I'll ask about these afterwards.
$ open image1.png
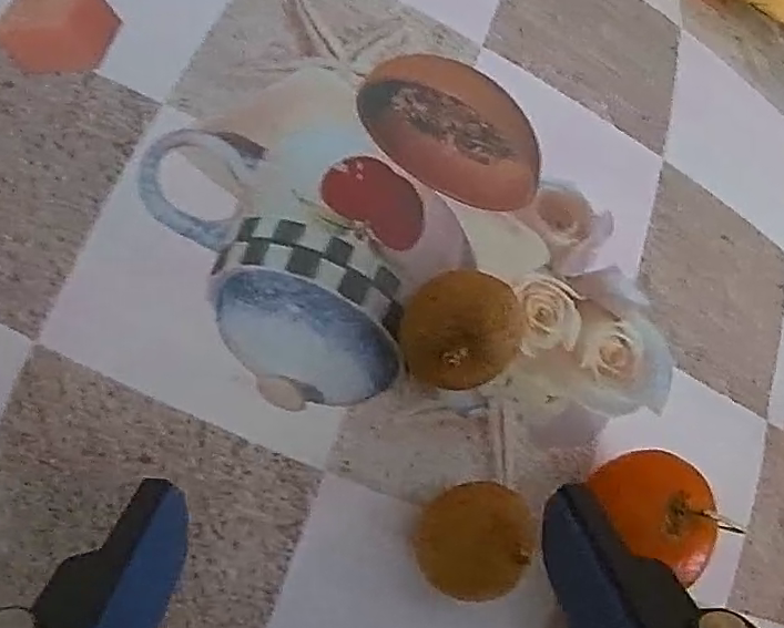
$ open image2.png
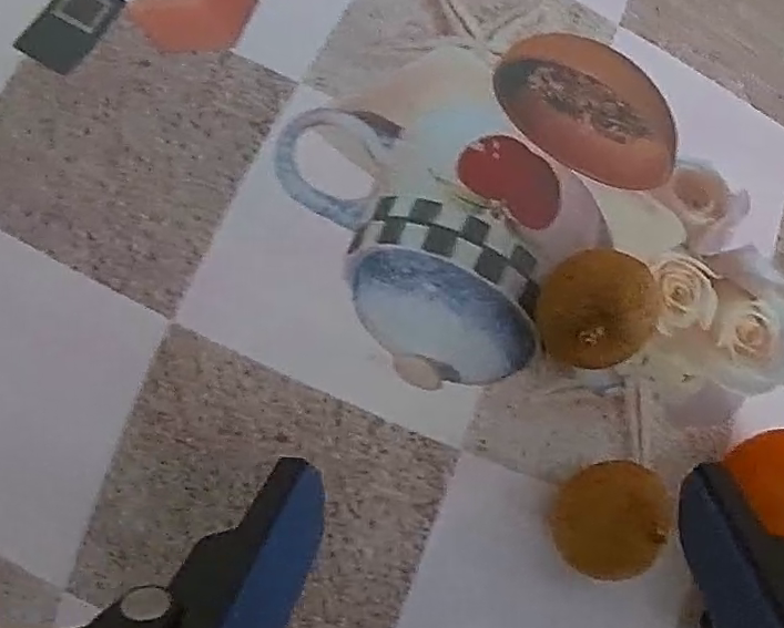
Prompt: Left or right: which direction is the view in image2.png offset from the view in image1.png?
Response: left

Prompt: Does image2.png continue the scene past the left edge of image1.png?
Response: yes

